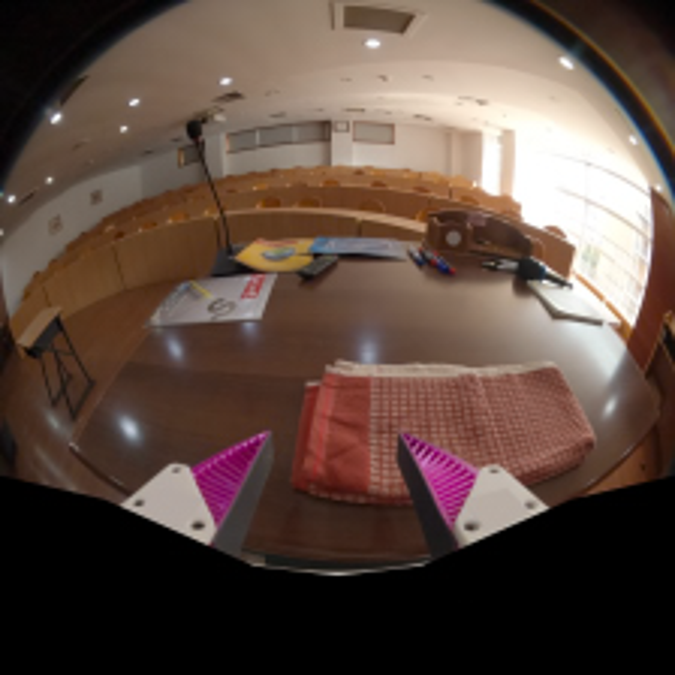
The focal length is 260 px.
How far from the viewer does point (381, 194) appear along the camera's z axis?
9.507 ft

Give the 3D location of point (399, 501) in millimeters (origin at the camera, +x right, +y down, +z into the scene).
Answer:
(55, 149, 200)

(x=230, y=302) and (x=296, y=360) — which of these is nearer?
(x=296, y=360)

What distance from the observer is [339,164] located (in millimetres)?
5956

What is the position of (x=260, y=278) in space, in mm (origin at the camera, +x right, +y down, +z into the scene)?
(-185, -138, 603)

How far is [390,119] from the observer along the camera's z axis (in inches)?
190.61

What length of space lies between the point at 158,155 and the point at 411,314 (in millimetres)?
8888

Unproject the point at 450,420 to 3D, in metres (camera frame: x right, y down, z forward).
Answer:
(0.127, 0.094, 0.268)

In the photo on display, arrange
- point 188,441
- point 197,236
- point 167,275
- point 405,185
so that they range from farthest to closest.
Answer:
point 405,185
point 167,275
point 197,236
point 188,441

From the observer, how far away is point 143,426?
0.263 m

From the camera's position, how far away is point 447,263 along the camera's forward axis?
66.5cm

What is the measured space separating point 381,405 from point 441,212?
29.21 inches

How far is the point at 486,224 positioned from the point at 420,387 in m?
0.783

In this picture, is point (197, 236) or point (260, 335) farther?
point (197, 236)

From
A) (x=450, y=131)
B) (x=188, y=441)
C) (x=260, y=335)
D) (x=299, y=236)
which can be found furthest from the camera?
(x=450, y=131)

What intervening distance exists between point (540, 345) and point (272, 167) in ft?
25.322

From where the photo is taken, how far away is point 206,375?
349 mm

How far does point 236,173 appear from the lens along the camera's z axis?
240.01 inches

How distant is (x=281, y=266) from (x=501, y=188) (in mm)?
6386

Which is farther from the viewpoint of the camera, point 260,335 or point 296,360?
point 260,335

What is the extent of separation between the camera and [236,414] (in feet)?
0.967

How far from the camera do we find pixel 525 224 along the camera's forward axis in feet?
6.748

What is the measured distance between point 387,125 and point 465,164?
7.938ft
